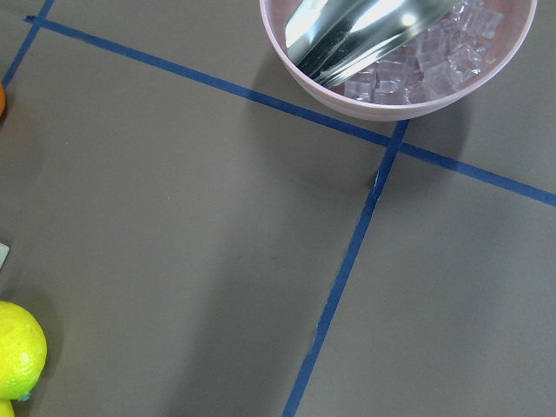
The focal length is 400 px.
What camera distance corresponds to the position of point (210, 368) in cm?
35.7

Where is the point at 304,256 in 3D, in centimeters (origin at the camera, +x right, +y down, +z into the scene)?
(2.4, 4.5, 36.6)

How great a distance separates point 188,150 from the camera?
0.395 metres

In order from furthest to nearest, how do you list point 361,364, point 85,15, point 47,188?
point 85,15, point 47,188, point 361,364

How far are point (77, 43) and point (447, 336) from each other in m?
0.467

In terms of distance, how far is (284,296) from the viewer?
14.24 inches

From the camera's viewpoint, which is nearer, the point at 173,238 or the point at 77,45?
the point at 173,238

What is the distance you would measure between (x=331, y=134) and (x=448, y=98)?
124 mm

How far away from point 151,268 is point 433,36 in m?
0.321

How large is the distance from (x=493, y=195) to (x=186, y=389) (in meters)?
0.324

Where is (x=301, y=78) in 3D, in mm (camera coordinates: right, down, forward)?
(17, -96, 299)

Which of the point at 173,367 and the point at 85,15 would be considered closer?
the point at 173,367

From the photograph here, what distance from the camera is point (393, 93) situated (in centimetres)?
33.3

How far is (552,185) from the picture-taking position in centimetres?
35.5

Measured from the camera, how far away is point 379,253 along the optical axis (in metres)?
0.360

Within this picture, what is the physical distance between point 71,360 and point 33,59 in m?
0.316

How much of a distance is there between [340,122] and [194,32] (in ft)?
0.594

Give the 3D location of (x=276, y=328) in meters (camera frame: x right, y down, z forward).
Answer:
(-0.001, 0.109, 0.358)

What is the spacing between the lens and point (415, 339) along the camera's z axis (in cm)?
34.4

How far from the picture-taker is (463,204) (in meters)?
0.360

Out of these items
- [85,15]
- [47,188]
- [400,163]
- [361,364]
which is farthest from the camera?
[85,15]

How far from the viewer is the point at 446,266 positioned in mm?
352

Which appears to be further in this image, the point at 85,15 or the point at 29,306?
the point at 85,15
